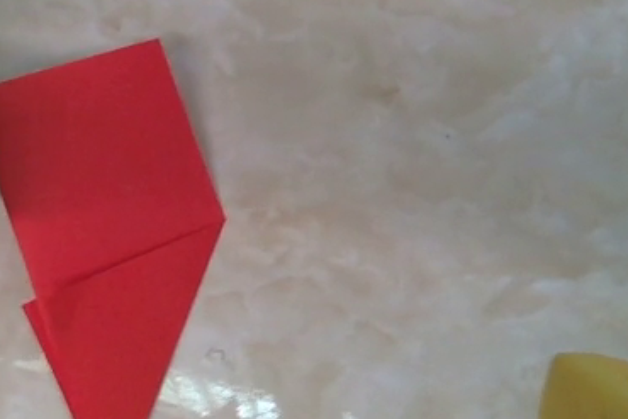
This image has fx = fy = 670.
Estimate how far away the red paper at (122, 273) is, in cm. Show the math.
Physical span ~ 8.6 cm
Opposite edges: (34, 299), (213, 248)
Span in pixels = sqrt((213 - 34)**2 + (299 - 248)**2) = 186 px
Depth = focal length * physical span / span in pixels = 670 * 8.6 / 186 = 31.0 cm
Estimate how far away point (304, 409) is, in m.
0.29
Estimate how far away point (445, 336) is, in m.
0.29
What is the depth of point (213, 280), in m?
0.31
